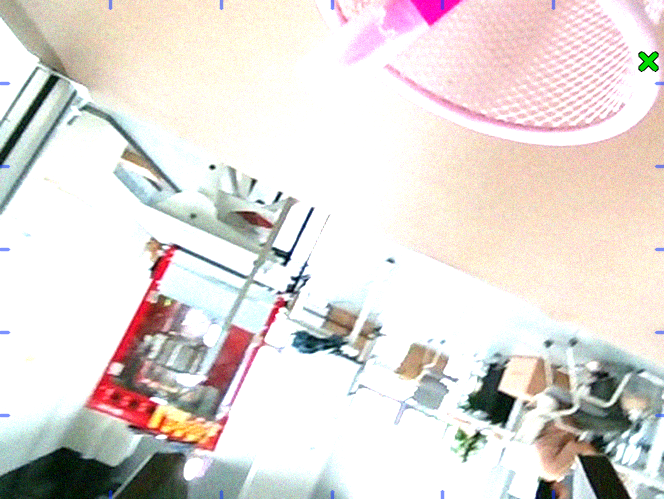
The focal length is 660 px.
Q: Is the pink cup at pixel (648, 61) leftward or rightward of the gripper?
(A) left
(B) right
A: (B) right
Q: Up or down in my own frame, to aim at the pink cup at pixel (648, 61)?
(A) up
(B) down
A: (A) up
